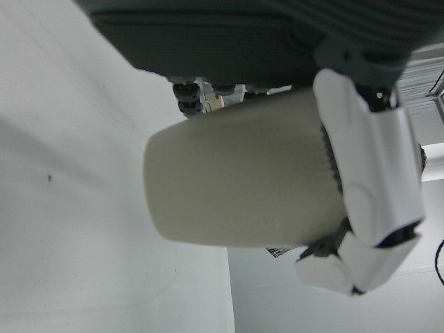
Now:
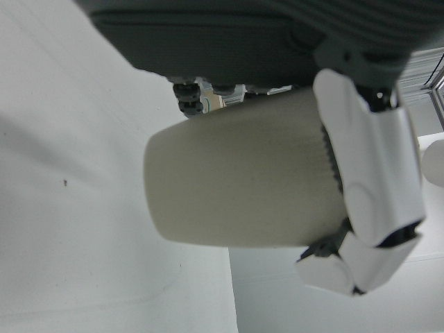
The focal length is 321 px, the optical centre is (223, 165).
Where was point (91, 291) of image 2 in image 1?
[74, 292]
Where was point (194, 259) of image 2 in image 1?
[190, 264]
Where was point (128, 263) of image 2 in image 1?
[117, 265]
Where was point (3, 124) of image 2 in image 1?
out of view
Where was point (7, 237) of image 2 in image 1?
out of view
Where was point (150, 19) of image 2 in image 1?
on the gripper
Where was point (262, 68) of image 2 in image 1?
on the gripper
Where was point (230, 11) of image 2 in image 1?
on the gripper
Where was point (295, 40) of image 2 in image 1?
on the gripper
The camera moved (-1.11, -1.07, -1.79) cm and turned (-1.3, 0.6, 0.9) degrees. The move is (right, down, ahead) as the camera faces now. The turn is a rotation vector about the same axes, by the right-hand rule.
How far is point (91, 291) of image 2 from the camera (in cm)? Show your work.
Same point in image 1: (74, 292)
Lens distortion: small
Without the rotation = (74, 292) rotated by (1.3, -0.6, -0.9) degrees = (73, 287)
Disparity in x = 73 - 91 = -18 px
Pixels from centre = 73 - 223 = -150 px
Depth = (focal length * move right - pixels from centre * move ahead) / disparity = (321 * (-1.11) - (-150) * (-1.79)) / (-18) = (-356.31 - 268.5) / (-18) = -624.81 / (-18) = 34.7 cm
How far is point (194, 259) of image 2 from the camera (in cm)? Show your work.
Same point in image 1: (190, 264)
Lens distortion: small
Without the rotation = (190, 264) rotated by (1.3, -0.6, -0.9) degrees = (188, 257)
Disparity in x = 188 - 194 = -6 px, too small to triangulate
Depth by eye ≈ 75.5 cm
